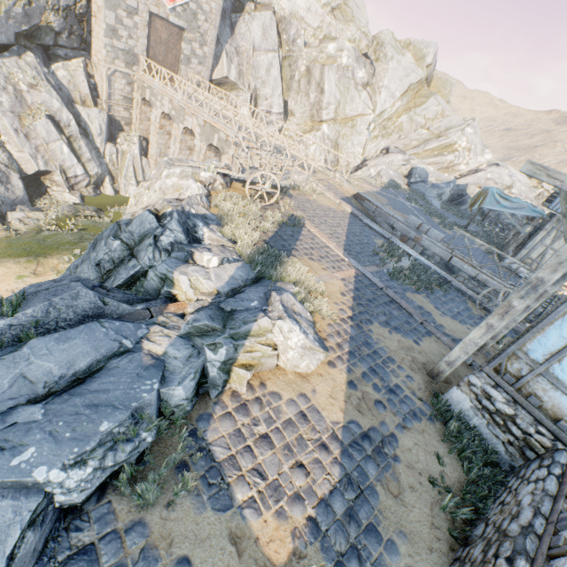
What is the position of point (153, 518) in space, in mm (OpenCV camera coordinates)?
(-1280, 2319, 2795)

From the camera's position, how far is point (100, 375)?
345cm

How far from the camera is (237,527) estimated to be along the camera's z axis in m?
2.97

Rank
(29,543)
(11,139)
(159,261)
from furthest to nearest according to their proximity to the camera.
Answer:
(11,139)
(159,261)
(29,543)

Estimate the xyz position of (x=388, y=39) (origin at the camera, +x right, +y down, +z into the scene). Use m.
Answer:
(11.46, -26.64, 30.94)

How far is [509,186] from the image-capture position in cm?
2791

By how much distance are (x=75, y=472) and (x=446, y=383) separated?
645cm

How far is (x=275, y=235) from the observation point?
8.71 meters

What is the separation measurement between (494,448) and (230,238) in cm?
694

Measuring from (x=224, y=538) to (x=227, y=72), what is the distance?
33.6 m

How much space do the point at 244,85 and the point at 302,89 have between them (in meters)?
6.60

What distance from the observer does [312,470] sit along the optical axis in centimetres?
369

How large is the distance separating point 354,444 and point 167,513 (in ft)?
8.50

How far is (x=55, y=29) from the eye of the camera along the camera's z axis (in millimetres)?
18594

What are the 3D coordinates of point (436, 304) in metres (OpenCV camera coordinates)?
(4.84, 0.66, 8.98)

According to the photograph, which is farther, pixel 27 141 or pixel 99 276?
pixel 27 141

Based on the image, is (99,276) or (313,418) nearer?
(313,418)

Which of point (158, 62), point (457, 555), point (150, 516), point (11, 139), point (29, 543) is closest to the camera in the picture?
point (29, 543)

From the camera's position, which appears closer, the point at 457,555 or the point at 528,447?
the point at 457,555

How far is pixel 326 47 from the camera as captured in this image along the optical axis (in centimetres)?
2992

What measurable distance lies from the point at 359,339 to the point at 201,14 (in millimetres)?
29755

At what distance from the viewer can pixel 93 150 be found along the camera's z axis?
838 inches

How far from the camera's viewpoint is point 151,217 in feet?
21.6
